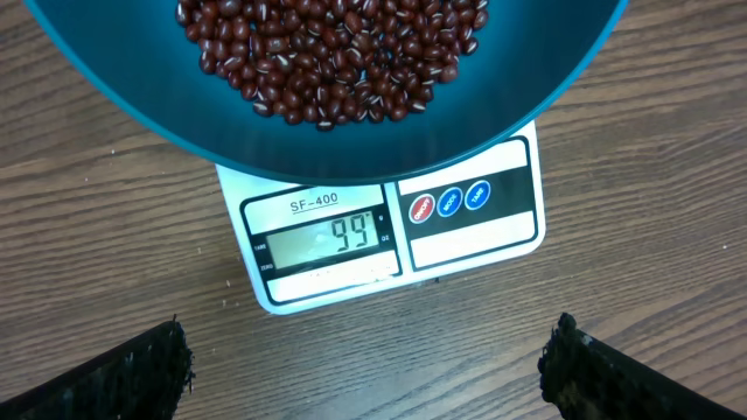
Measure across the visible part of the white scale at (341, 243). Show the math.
Real span ≈ 15.3 cm
Opposite edges: (238, 242), (542, 199)
Span in the image = √((542 - 238)² + (242 - 199)²) = 307 px
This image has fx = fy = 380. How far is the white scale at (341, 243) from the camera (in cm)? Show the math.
Distance = focal length × real span / span in the image = 380 × 15.3 / 307 = 18.9 cm
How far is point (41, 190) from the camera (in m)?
0.188
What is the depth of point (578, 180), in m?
0.212
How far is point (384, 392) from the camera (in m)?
0.215
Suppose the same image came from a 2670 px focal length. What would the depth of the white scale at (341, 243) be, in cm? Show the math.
Distance = focal length × real span / span in the image = 2670 × 15.3 / 307 = 133.1 cm
